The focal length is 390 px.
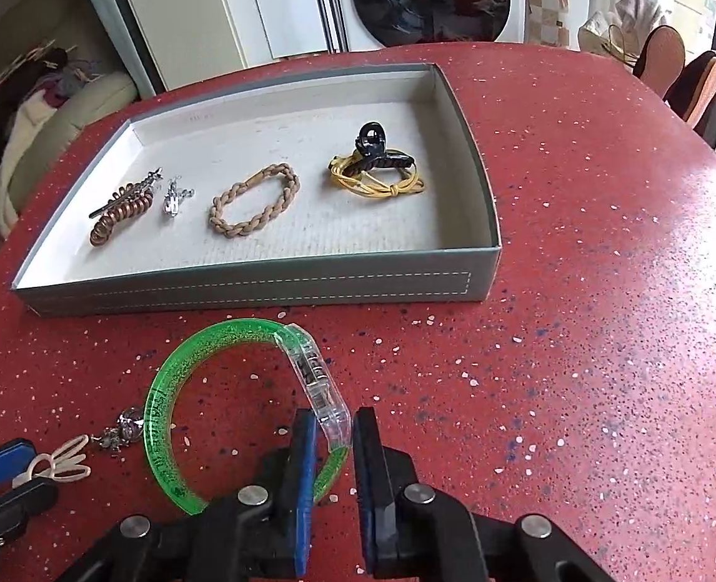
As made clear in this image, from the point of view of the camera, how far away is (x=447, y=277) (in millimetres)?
159

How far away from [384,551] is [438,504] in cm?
1.7

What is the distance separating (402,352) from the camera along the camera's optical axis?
16.3cm

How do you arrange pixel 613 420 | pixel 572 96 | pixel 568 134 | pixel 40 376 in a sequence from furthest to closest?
1. pixel 572 96
2. pixel 568 134
3. pixel 40 376
4. pixel 613 420

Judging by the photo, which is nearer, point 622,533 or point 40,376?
point 622,533

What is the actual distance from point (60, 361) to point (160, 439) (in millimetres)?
130

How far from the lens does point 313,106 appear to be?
0.30 metres

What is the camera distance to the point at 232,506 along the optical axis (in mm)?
69

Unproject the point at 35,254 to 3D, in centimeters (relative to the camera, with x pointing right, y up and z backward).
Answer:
(-22.6, 3.2, -20.1)

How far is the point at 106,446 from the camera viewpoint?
146mm

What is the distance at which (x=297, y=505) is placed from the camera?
7.3cm

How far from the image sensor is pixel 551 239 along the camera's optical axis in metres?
0.19

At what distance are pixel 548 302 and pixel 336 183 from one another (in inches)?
5.55

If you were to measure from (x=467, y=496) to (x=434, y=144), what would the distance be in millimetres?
217

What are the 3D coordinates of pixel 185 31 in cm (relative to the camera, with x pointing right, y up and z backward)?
(-44.1, 71.3, -78.4)

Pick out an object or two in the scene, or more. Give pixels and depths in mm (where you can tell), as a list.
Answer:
- grey tray (253,285): 168 mm
- braided bracelet (252,197)
- green bangle (167,397)

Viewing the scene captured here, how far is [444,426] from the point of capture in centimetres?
14.2

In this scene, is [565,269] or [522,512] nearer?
[522,512]
